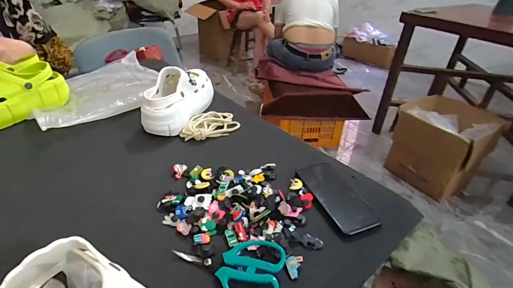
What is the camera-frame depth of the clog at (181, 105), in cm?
71.2
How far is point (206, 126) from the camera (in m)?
0.682
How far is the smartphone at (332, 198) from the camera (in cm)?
51.8
